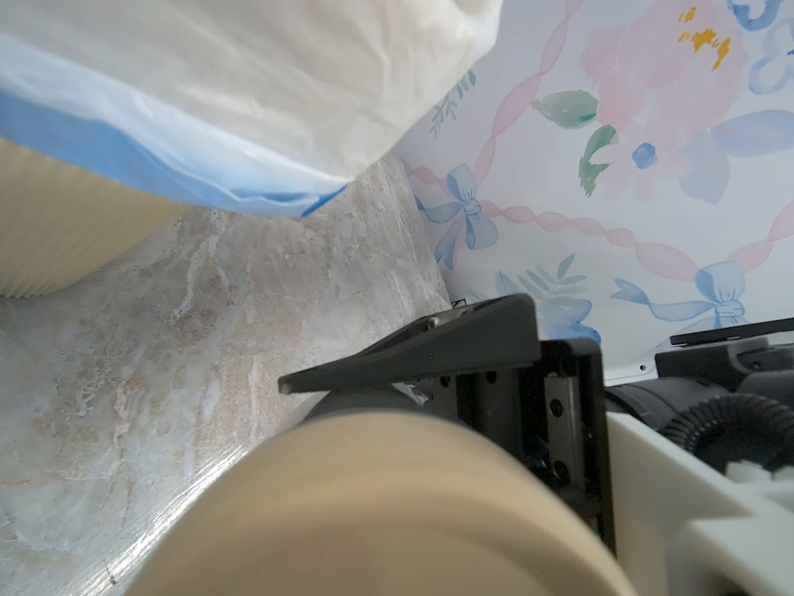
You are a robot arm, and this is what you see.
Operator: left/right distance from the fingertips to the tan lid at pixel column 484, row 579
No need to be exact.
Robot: 13 mm to the right
